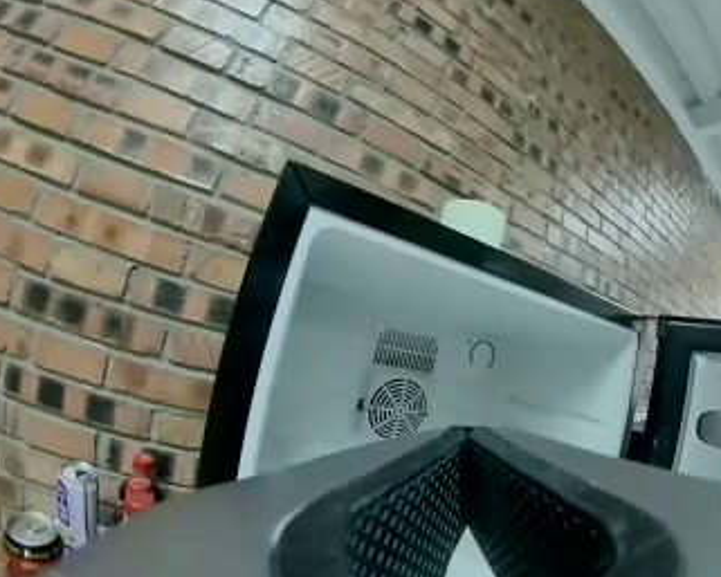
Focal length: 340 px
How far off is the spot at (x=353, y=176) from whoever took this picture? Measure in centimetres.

56.7 cm

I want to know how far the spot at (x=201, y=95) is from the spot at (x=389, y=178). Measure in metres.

0.335 m

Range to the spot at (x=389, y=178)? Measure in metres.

0.590 m

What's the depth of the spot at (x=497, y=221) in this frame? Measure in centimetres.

39.6 cm

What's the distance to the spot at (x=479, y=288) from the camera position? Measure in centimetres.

25.4 cm

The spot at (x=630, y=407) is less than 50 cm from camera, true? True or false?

true

